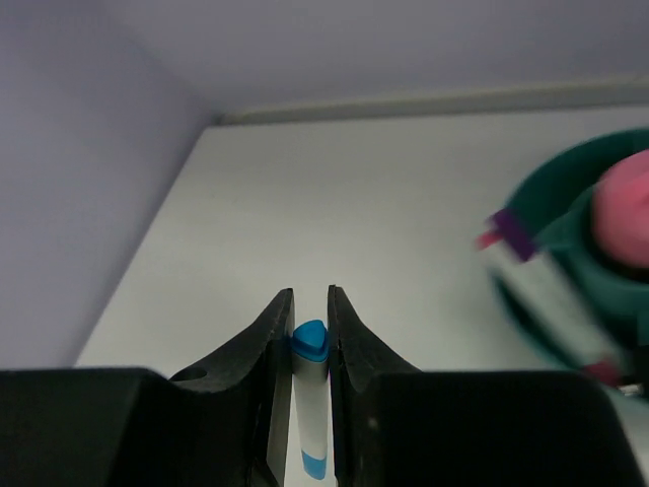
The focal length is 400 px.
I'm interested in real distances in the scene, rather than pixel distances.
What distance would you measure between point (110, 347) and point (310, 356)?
56.5cm

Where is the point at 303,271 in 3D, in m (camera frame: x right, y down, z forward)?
(-0.025, 0.027, 0.440)

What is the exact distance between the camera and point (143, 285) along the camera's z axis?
609 millimetres

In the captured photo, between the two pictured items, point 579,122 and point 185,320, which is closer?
point 579,122

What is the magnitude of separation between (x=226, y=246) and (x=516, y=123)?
0.371 m

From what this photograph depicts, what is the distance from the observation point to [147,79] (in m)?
0.637

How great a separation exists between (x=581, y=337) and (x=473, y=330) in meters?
0.110

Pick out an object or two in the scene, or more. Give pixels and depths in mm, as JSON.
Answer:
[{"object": "slim white blue-tipped pen", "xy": [311, 407], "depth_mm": 148}]

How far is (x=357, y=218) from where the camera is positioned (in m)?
0.432

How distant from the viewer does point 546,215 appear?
0.801ft

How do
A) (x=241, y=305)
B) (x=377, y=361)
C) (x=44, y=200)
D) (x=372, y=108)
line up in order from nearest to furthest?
(x=377, y=361)
(x=241, y=305)
(x=372, y=108)
(x=44, y=200)

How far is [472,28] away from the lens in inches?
14.55

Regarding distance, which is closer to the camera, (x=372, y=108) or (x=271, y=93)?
(x=372, y=108)

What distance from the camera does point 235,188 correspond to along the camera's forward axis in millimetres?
589

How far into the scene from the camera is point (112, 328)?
60.5 centimetres

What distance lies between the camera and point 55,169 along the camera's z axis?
0.564 meters

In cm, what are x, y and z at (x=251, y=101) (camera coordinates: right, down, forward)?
(-12.1, -23.5, 65.0)

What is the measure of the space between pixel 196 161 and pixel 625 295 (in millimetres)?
650
